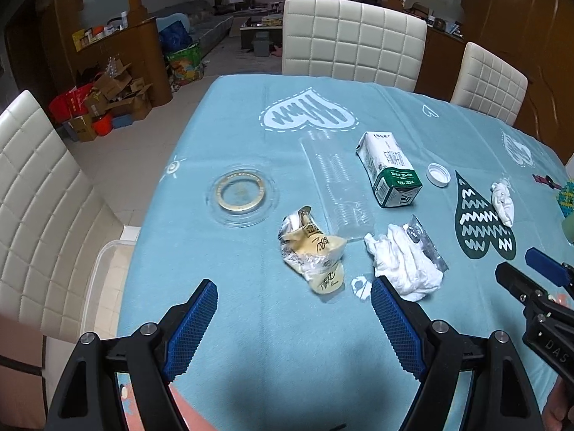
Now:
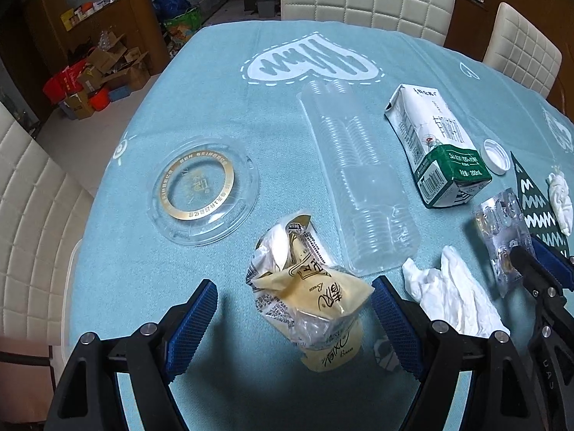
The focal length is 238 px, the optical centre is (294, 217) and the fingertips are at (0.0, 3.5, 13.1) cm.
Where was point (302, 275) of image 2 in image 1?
[308, 233]
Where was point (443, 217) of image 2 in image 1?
[393, 213]
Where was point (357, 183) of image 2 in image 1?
[336, 191]
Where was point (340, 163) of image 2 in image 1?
[326, 180]
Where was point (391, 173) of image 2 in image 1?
[356, 185]
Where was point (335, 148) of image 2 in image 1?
[323, 173]
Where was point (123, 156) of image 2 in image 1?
[177, 172]
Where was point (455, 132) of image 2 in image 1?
[398, 160]
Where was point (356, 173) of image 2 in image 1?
[336, 186]
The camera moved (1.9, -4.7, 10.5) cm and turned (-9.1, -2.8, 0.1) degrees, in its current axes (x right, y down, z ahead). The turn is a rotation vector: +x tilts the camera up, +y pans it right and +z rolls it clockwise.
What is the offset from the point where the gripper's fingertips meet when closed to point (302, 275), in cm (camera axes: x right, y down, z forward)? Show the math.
Same point in image 1: (308, 233)
Lens distortion: small
With the camera's turn undone = (308, 233) rotated by (9.1, 2.8, -0.1) degrees = (320, 195)
Parallax in y = 195 − 275 = -80 px
Pixels from centre = 195 − 217 = -22 px
Depth = (focal length × move down − pixels from centre × move ahead) / parallax = (238 × (-4.7) − (-22) × 10.5) / (-80) = (-1118.6 − (-231)) / (-80) = -887.6 / (-80) = 11.1 cm
Right of the camera = (x − centre x) × depth / focal length = (302 − 294) × 11.1 / 238 = 0.4 cm
Down from the camera = (y − centre y) × depth / focal length = (275 − 217) × 11.1 / 238 = 2.7 cm
Offset = (right, down, depth) − fingertips = (0.4, 2.7, 11.1) − (0.0, 3.5, 13.1) = (0.4, -0.8, -2.0) cm
Between the fingers? maybe
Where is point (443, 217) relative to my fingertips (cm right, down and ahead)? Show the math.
Same point in image 1: (393, 213)
Lens distortion: noticeable, but triangulation still works here
With the camera's turn undone = (393, 213) rotated by (9.1, 2.8, -0.1) degrees = (409, 174)
Parallax in y = 174 − 217 = -43 px
Pixels from centre = 174 − 217 = -43 px
Depth = (focal length × move down − pixels from centre × move ahead) / parallax = (238 × (-4.7) − (-43) × 10.5) / (-43) = (-1118.6 − (-451.5)) / (-43) = -667.1 / (-43) = 15.5 cm
Right of the camera ≈ 11.4 cm
Down from the camera ≈ 0.0 cm
Offset = (right, down, depth) − fingertips = (11.4, 0.0, 15.5) − (0.0, 3.5, 13.1) = (11.4, -3.5, 2.4) cm
Between the fingers? no
